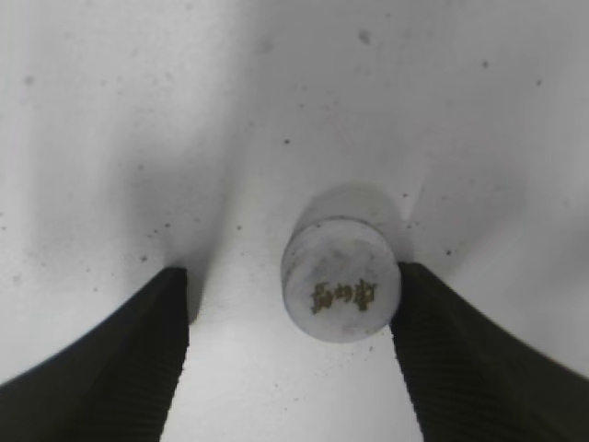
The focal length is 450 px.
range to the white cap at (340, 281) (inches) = 4
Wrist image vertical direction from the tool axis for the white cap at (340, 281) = up
